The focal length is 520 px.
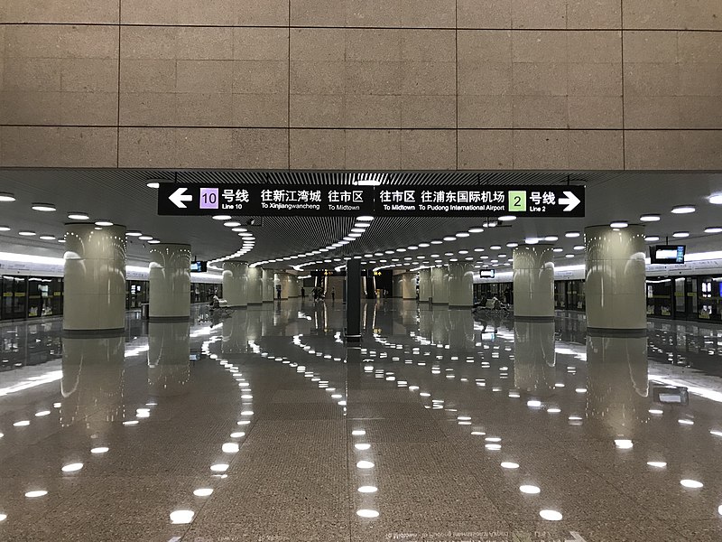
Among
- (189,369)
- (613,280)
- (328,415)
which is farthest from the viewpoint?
(613,280)

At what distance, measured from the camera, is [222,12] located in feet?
31.1

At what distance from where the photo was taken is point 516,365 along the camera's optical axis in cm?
1278

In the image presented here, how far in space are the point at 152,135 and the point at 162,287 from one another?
2283cm

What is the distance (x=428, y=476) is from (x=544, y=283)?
91.6ft

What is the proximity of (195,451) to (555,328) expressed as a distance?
22.5m

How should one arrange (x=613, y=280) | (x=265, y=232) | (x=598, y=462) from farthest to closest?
(x=265, y=232) → (x=613, y=280) → (x=598, y=462)

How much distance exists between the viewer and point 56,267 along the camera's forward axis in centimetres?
3678

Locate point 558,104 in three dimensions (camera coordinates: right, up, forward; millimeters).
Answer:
(3624, 3060, 9562)

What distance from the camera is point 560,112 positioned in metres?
9.55

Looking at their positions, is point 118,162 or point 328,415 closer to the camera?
point 328,415

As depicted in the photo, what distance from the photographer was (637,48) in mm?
9570

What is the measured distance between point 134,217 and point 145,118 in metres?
10.6

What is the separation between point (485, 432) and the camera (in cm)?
670

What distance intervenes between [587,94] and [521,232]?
16.0 meters

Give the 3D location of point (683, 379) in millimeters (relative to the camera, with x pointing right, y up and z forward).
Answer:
(6695, -2257, 10797)

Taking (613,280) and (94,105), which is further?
(613,280)

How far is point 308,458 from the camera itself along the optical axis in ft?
18.6

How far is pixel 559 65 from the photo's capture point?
31.4 feet

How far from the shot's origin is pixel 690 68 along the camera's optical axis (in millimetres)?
9484

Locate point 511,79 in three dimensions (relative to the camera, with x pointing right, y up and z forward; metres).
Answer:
(2.76, 3.52, 9.54)

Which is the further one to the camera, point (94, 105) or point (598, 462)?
point (94, 105)

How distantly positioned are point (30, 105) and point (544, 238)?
24309mm
